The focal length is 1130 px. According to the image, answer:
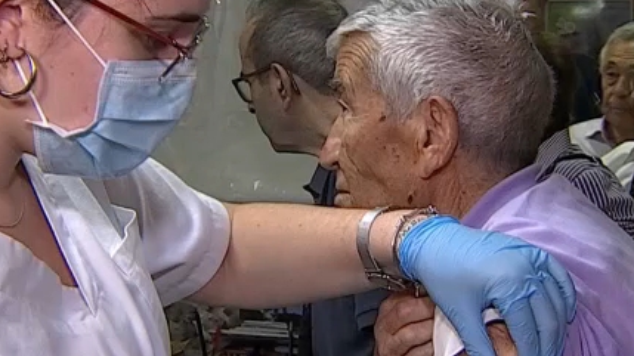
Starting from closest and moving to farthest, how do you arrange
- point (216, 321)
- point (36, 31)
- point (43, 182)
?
point (36, 31), point (43, 182), point (216, 321)

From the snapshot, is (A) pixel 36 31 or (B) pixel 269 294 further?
(B) pixel 269 294

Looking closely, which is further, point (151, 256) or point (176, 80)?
point (151, 256)

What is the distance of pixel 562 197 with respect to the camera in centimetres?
128

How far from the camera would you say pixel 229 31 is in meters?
2.49

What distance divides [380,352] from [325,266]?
13cm

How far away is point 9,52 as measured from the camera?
98 cm

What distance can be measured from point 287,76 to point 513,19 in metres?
0.85

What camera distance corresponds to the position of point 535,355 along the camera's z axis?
1.03 metres

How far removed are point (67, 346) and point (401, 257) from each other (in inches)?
15.1

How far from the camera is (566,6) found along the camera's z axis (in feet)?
19.4

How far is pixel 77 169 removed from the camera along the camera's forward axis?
105 cm

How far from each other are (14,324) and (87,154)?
7.1 inches

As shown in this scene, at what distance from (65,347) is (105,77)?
244 millimetres

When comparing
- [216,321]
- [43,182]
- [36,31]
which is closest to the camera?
[36,31]

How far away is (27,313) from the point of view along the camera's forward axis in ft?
3.19

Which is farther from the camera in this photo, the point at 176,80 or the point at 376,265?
the point at 376,265

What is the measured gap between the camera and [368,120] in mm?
1359

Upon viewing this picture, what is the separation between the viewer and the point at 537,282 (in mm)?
1035

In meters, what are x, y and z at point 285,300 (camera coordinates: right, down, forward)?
(-0.04, 0.15, 1.39)

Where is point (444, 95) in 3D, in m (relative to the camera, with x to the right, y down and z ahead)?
(0.15, -0.09, 1.31)

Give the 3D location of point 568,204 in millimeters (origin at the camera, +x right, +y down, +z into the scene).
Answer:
(279, 30, 1275)

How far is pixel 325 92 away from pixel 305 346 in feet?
1.97
